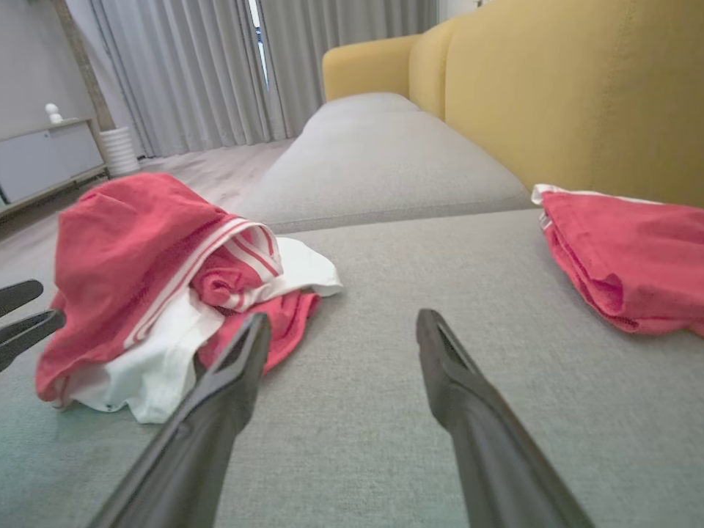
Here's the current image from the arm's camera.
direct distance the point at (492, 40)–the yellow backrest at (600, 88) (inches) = 19
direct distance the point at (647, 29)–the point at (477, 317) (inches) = 18
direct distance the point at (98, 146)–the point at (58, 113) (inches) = 13
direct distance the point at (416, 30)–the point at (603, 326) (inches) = 142
